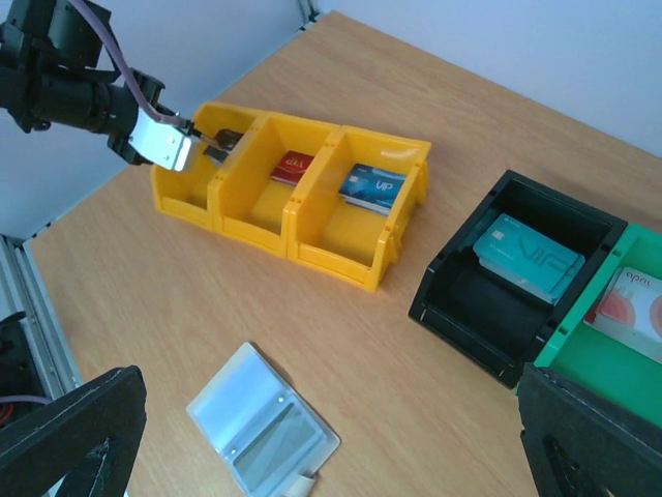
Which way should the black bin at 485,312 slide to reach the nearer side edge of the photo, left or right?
right
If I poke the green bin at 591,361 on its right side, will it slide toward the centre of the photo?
yes
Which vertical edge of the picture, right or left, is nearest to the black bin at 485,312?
right
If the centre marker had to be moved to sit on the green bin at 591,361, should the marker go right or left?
right
